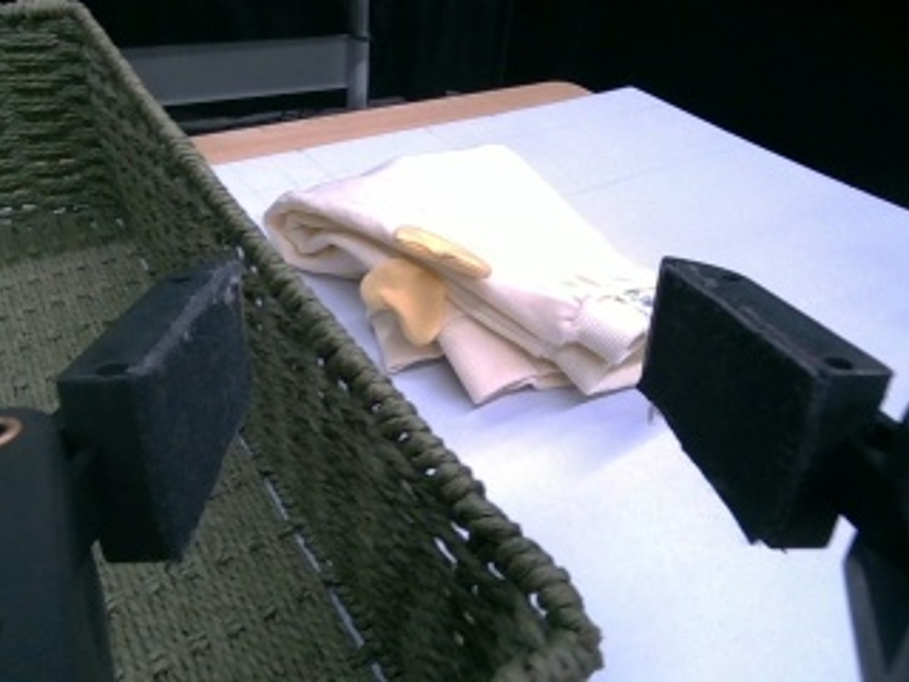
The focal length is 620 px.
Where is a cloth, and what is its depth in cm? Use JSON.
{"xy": [498, 288], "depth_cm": 27.2}
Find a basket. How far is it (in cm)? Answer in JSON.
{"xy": [12, 206], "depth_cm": 35.2}
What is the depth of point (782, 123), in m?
1.028
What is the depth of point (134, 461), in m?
0.072
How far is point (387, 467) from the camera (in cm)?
13.6
